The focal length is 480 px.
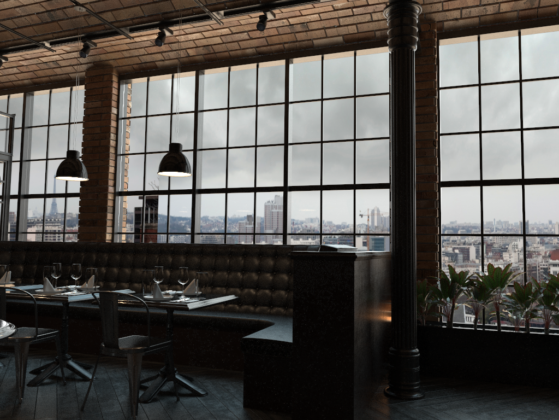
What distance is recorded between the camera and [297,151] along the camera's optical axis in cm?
576

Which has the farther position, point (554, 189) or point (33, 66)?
point (33, 66)

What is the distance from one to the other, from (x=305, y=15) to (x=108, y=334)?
12.6ft

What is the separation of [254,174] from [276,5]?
79.2 inches

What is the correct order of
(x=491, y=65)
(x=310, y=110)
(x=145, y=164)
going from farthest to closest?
(x=145, y=164) → (x=310, y=110) → (x=491, y=65)

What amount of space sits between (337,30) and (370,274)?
2.99 metres

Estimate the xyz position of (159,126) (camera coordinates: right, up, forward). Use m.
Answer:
(-1.60, 1.11, 6.46)

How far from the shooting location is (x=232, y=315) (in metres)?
4.71

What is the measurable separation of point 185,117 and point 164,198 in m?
1.09

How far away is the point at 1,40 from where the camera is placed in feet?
18.6

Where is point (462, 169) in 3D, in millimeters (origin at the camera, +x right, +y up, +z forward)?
(1931, 423, 5104)

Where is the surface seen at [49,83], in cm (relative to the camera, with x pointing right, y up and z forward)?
(-339, 185, 712)

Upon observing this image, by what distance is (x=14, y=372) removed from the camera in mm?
4437

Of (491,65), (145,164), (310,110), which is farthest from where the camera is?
(145,164)

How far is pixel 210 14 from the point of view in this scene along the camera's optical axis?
476 centimetres

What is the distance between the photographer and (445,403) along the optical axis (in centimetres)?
373

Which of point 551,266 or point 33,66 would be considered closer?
point 551,266

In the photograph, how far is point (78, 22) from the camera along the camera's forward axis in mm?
5236

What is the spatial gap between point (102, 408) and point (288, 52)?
4.29 m

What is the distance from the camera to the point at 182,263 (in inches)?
216

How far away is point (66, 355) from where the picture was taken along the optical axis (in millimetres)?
4356

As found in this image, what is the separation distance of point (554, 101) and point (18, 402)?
5.46 metres

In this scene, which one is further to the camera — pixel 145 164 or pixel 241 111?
pixel 145 164
